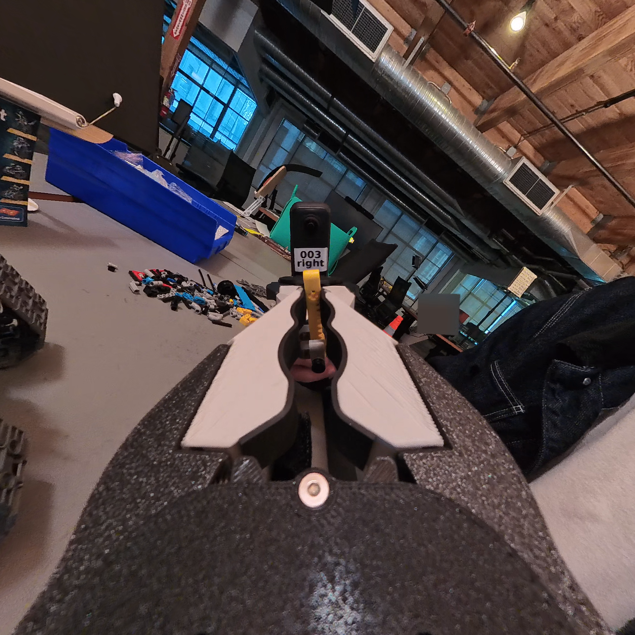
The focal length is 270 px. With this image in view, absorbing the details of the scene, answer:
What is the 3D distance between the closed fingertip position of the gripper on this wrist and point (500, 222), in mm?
5914

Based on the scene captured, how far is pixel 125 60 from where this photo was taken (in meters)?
0.37

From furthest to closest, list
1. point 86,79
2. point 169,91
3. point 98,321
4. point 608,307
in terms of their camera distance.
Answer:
point 169,91 > point 86,79 > point 608,307 > point 98,321

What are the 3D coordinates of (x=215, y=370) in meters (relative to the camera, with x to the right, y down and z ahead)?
(-0.032, 0.017, 0.084)

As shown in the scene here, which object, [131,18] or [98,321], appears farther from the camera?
[131,18]

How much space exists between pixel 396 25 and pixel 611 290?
4.49m

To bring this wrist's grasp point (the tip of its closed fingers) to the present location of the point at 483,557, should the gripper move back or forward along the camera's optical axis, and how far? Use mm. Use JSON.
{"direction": "back", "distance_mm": 109}

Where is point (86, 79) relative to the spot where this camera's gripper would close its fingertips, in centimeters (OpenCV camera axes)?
(-28.5, -27.9, 17.7)

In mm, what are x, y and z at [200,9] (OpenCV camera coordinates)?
(-1405, -3696, 3193)

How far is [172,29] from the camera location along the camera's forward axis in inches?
126.19

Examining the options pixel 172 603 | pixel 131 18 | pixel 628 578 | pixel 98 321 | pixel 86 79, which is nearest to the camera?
pixel 172 603

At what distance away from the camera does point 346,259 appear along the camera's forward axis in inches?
59.00

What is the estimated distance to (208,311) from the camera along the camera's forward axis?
0.41 metres

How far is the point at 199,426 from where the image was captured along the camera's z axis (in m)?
0.07

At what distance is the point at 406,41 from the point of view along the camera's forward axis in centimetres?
318.1

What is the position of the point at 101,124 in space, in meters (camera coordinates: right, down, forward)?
(-0.292, -0.261, 0.360)

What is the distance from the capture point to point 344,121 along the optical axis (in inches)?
189.57

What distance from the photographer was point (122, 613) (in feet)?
0.12

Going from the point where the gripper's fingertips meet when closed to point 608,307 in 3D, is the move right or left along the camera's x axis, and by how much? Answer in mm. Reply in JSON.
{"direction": "right", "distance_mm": 335}

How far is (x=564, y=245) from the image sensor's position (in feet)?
11.85

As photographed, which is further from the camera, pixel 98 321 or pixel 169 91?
pixel 169 91

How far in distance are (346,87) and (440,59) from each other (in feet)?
5.08

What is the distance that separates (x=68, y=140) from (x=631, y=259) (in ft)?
18.90

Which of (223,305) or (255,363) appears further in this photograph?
(223,305)

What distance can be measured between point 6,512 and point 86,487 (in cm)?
5.4

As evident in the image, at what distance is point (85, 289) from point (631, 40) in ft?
11.25

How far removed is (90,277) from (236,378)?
345mm
